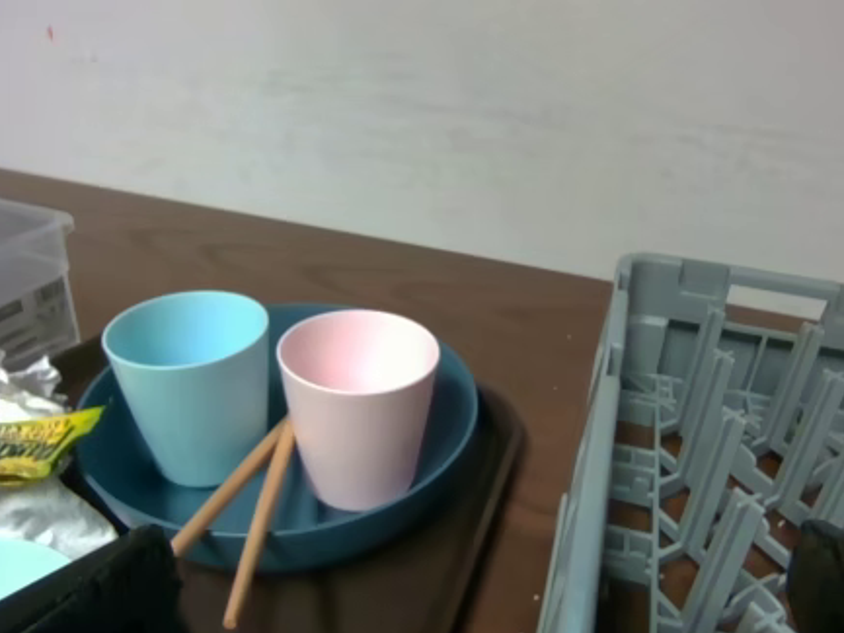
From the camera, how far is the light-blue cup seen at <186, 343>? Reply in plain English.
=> The light-blue cup seen at <186, 343> appears at a camera distance of 33.2cm.
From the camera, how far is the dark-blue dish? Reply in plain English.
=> The dark-blue dish appears at a camera distance of 26.6cm.
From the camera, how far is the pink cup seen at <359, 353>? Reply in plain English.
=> The pink cup seen at <359, 353> appears at a camera distance of 32.8cm.
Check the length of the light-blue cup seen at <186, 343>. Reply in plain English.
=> The maximum extent of the light-blue cup seen at <186, 343> is roughly 9.9cm.
